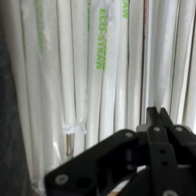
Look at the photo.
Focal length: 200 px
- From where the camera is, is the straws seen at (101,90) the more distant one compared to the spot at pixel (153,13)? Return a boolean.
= True
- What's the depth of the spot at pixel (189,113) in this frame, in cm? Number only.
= 20.4
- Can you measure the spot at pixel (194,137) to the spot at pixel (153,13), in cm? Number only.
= 11.9
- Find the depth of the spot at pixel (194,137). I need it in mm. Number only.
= 114
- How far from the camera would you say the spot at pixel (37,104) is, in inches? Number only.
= 8.6
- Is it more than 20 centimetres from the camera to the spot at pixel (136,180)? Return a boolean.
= False
